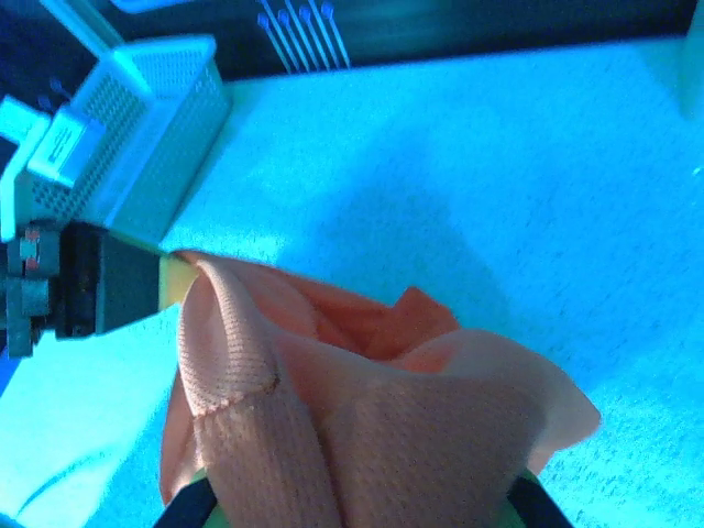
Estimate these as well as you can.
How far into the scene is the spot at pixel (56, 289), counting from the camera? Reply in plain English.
Close to 23.1 cm.
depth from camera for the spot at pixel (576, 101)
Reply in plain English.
Close to 49.1 cm.
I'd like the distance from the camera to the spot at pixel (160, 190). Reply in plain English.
Its depth is about 60.2 cm.
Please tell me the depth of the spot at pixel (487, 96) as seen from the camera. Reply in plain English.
54.0 cm.
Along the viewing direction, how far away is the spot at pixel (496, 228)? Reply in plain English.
Approximately 45.9 cm.
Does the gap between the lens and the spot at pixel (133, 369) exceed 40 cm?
Yes.
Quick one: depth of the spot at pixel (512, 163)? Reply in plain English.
It's 48.7 cm away.
